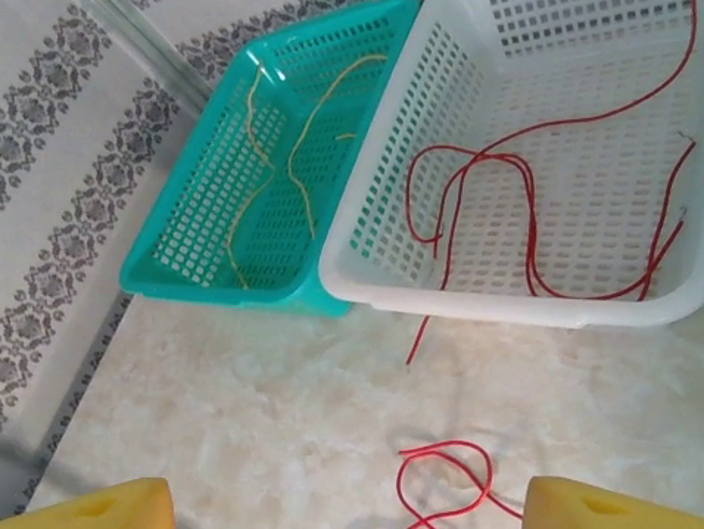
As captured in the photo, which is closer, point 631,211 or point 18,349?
point 631,211

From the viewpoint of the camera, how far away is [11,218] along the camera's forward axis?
0.711 meters

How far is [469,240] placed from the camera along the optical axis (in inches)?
19.85

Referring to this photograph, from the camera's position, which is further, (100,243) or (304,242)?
(100,243)

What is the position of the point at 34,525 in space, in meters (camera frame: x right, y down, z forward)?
(-0.040, 0.033, 0.071)

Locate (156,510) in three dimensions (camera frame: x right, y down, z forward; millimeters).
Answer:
(-29, 37, 84)

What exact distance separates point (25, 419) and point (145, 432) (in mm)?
227

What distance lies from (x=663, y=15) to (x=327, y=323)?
0.393 metres

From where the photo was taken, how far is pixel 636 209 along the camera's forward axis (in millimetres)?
436

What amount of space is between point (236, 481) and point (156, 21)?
2.094 ft

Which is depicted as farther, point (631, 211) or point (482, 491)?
point (631, 211)

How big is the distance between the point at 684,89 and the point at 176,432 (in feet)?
1.825

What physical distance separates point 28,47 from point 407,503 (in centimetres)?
70.1

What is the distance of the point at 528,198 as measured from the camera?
1.621 ft

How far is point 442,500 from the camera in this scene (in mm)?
406

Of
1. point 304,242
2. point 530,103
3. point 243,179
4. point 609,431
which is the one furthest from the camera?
point 243,179

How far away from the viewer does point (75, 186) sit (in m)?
0.776

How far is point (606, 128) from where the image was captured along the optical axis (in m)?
0.489

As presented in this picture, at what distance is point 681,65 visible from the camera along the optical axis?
0.475 meters

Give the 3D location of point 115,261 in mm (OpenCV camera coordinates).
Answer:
(-338, -4, 823)

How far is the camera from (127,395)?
659 millimetres

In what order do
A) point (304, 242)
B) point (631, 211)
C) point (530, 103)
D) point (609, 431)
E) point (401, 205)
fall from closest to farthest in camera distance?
point (609, 431) < point (631, 211) < point (401, 205) < point (530, 103) < point (304, 242)

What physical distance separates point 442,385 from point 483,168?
0.207 metres
